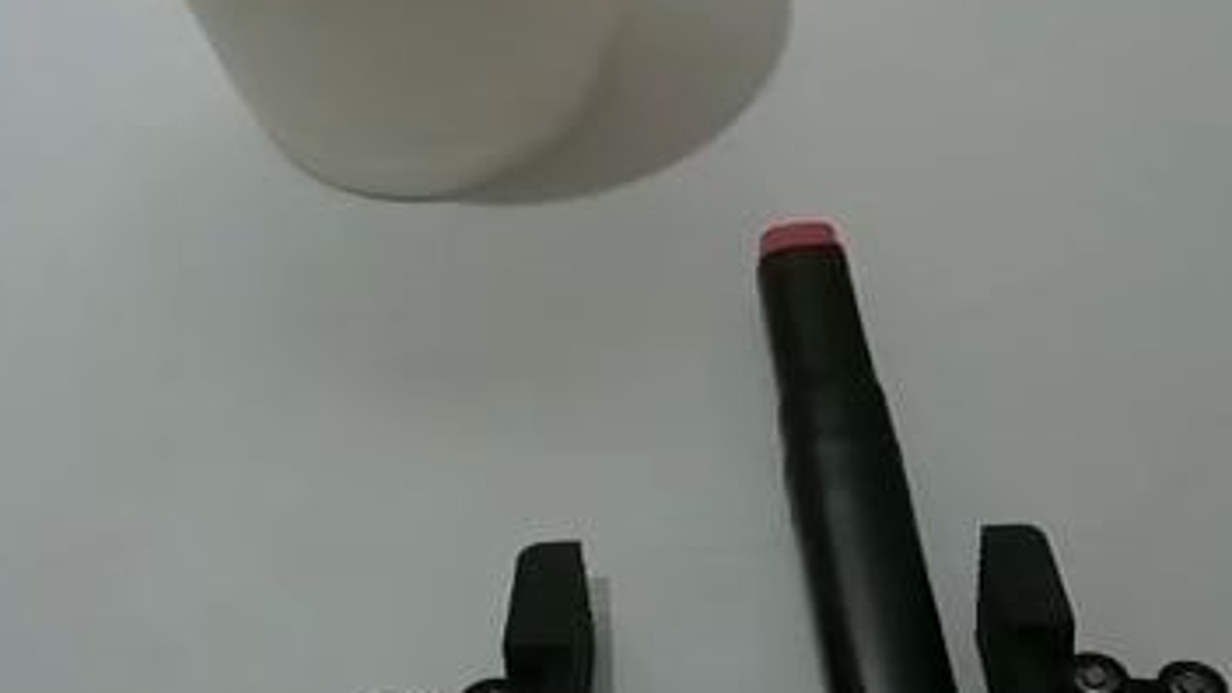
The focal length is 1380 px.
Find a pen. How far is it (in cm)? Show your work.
Position in the image: (855, 516)
Edges: (805, 571), (921, 545)
Span in the image = sqrt((921 - 805)^2 + (571 - 545)^2) = 119 px
Physical span ≈ 1.6 cm
Depth = focal length * physical span / span in the image = 1380 * 1.6 / 119 = 18.6 cm
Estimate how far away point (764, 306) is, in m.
0.21
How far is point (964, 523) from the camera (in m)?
0.20
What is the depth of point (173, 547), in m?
0.20
